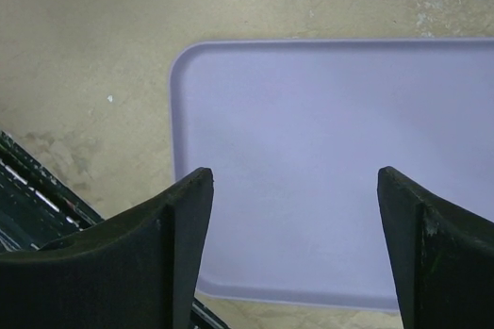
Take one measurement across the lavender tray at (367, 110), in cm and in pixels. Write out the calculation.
True size ≈ 22.5 cm
Opposite edges: (372, 40), (375, 309)
Size in pixels = sqrt((375 - 372)^2 + (309 - 40)^2) = 269 px
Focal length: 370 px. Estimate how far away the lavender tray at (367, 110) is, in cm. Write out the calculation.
Depth = focal length * true size / size in pixels = 370 * 22.5 / 269 = 30.9 cm
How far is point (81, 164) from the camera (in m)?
0.34
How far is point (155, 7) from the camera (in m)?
0.31
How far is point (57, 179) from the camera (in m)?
0.34
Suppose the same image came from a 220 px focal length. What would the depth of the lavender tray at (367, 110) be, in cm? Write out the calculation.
Depth = focal length * true size / size in pixels = 220 * 22.5 / 269 = 18.4 cm
